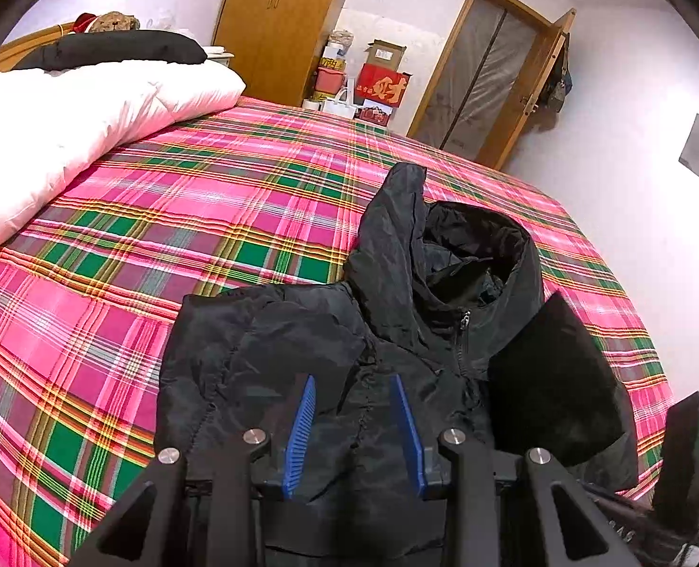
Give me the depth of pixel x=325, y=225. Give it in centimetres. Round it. about 40 centimetres
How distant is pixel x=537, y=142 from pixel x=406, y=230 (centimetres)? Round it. about 251 centimetres
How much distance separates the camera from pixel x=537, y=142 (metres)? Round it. about 1.90 metres
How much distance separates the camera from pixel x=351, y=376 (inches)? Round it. about 7 inches
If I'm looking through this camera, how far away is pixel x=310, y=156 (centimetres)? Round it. about 59 centimetres
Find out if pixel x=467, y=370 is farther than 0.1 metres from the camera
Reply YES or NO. YES
